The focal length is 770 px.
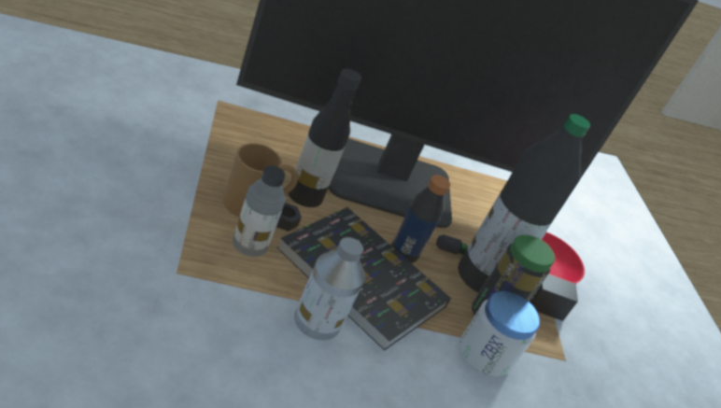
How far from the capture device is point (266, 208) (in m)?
1.03

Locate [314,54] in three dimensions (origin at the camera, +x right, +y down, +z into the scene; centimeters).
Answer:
(-7.1, -23.0, 118.8)

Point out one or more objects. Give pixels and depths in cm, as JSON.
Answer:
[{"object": "mug", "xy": [248, 175], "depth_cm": 109.8}, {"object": "jar", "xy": [518, 270], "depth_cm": 106.6}, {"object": "bottle", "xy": [421, 218], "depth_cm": 114.0}]

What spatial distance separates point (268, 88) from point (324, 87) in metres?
0.09

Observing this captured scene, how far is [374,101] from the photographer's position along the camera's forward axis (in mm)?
1235

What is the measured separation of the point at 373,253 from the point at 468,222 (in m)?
0.25

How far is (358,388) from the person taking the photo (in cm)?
97.7

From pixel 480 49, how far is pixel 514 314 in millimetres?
406

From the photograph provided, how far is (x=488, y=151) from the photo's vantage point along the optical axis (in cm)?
128.5

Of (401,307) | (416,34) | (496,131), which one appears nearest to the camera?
(401,307)

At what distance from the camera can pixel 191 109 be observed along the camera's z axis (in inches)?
51.50

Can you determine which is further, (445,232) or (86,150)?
(445,232)

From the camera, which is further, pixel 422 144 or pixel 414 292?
pixel 422 144

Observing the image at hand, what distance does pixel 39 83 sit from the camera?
48.19 inches

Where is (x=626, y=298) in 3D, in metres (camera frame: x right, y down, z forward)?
(0.454, 0.161, 1.318)

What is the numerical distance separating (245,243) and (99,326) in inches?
9.31

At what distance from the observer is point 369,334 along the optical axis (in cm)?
105.2

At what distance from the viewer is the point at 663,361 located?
1.22 meters
